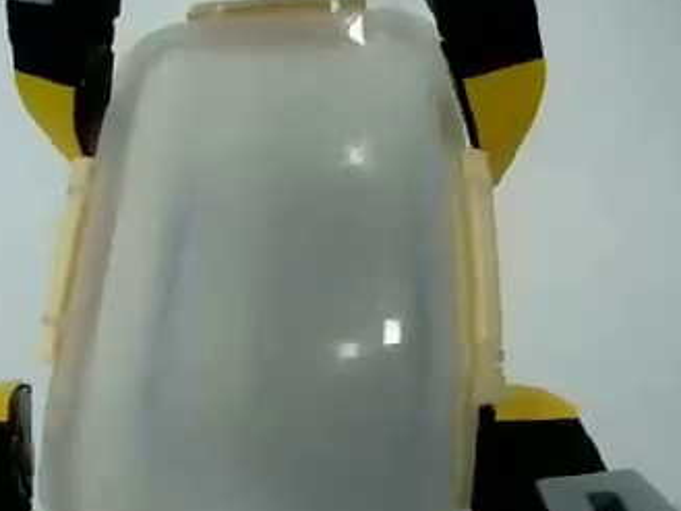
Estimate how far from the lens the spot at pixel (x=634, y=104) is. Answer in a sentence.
The camera is 19cm from the spot at pixel (x=634, y=104).
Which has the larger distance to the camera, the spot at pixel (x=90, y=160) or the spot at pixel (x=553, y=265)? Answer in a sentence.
The spot at pixel (x=553, y=265), it's more distant.
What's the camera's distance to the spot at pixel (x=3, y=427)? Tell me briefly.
Maybe 7cm.
